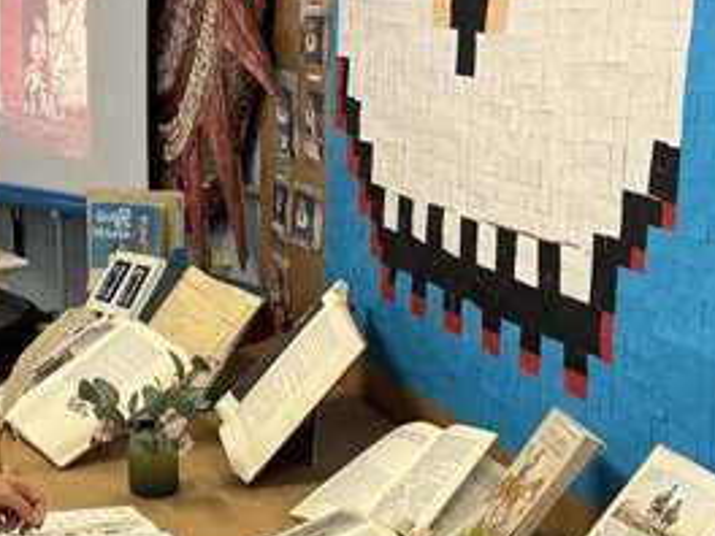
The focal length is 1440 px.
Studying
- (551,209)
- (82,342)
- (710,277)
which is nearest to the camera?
(710,277)

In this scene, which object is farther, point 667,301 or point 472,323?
point 472,323

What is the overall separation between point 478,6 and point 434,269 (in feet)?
1.46

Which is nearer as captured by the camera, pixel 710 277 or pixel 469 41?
pixel 710 277

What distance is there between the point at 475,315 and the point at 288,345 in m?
0.37

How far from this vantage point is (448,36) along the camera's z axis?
2.28 m

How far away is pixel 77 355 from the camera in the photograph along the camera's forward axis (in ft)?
8.56

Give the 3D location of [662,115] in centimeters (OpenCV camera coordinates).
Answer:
(37, -19, 175)

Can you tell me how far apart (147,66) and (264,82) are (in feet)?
2.38

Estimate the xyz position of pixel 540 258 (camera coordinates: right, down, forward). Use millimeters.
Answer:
(259, -13, 2044)

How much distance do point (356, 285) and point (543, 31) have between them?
83 centimetres

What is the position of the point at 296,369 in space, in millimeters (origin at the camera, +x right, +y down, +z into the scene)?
(-100, 167, 2365)

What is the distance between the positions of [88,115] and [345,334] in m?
1.91

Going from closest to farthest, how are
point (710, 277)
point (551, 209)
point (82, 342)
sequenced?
point (710, 277) → point (551, 209) → point (82, 342)

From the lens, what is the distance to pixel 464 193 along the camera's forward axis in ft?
7.38

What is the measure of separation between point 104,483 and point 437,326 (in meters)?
0.60

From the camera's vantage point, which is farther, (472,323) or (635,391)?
(472,323)

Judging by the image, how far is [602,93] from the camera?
6.13ft

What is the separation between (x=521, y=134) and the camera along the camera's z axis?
207 centimetres

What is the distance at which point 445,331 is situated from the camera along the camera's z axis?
2.35 meters

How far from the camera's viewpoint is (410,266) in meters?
2.46

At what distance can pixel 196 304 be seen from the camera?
264 centimetres

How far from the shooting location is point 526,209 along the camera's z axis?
207cm
